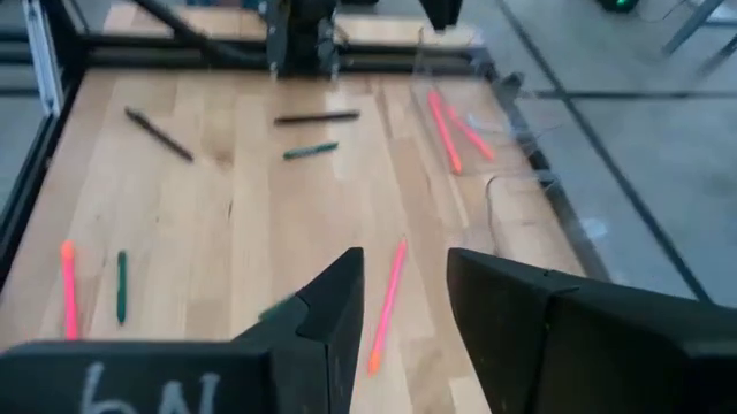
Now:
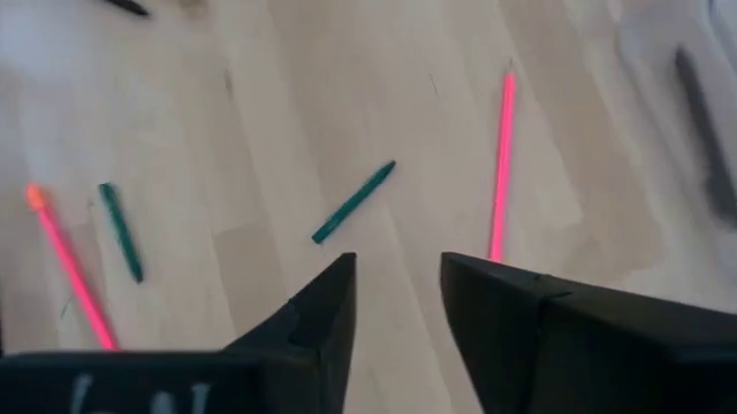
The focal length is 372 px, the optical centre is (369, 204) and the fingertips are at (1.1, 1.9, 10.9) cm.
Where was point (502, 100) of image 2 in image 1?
[396, 255]
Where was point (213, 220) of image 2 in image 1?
[192, 292]
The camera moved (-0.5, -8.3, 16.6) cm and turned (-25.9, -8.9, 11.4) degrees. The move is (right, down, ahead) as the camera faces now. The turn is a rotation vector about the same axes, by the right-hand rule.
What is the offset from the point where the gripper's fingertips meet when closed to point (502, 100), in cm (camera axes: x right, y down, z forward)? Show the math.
Match in image 1: (396, 255)
Lens distortion: small
With the camera's turn undone = (396, 255) rotated by (25.9, 8.9, -11.4) degrees = (451, 69)
Parallax in x = 451 - 502 = -51 px
Pixels from centre = 451 - 369 = 82 px
Depth = (focal length · move right - pixels from centre · move ahead) / parallax = (372 · (-0.5) - 82 · 16.6) / (-51) = (-186 - 1361.2) / (-51) = -1547.2 / (-51) = 30.3 cm
Right of the camera ≈ 11.0 cm
Down from the camera ≈ -8.6 cm
From the fingertips = (right, down, depth) - fingertips = (11.0, -8.6, 30.3) - (1.1, 1.9, 10.9) = (9.9, -10.5, 19.4) cm
If I closed now, would that point be between the fingertips? no
